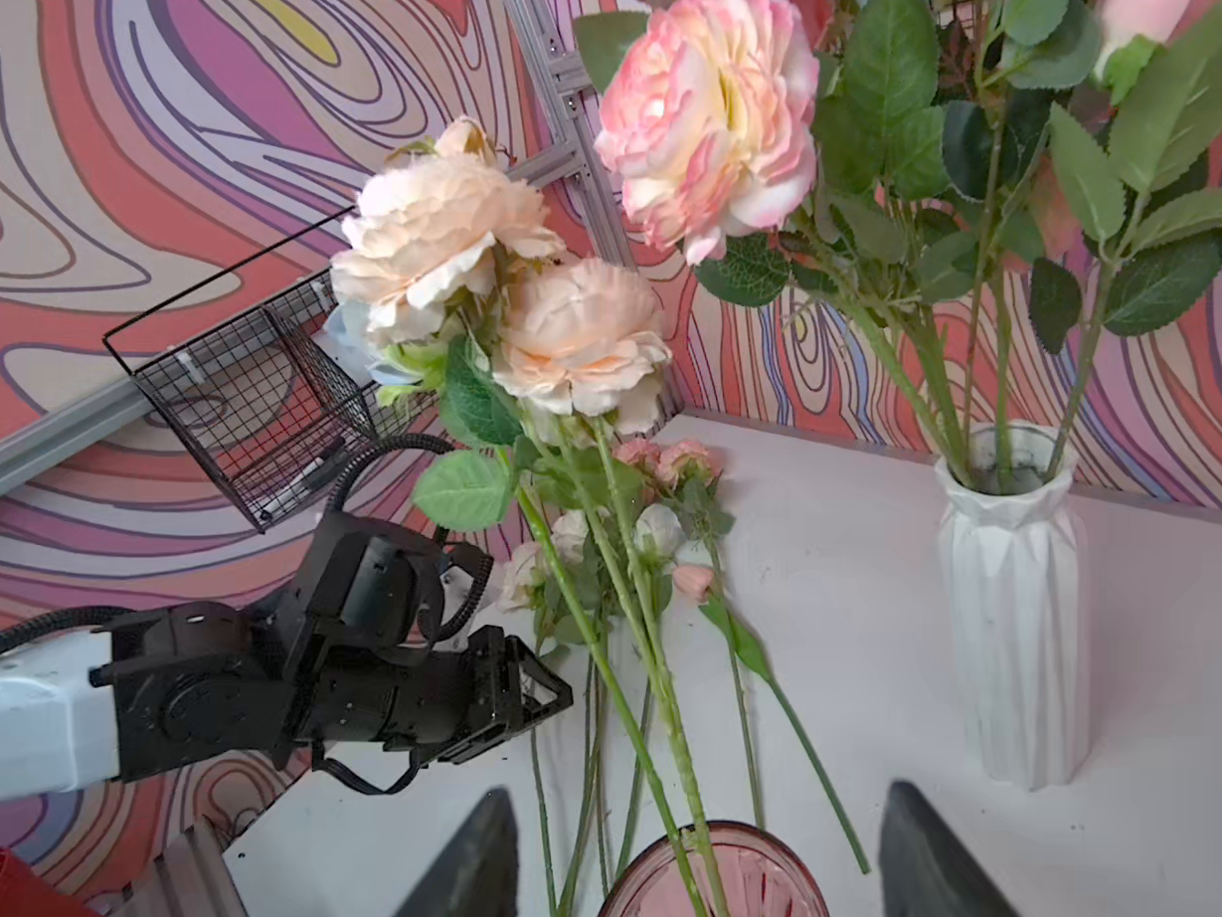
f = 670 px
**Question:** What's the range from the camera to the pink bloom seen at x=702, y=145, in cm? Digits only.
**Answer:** 19.3

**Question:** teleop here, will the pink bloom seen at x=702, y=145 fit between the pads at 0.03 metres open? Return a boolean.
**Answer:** False

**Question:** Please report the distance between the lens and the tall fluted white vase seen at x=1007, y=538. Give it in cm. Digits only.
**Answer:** 35.6

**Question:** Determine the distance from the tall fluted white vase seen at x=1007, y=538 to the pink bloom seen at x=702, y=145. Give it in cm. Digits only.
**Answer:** 26.7

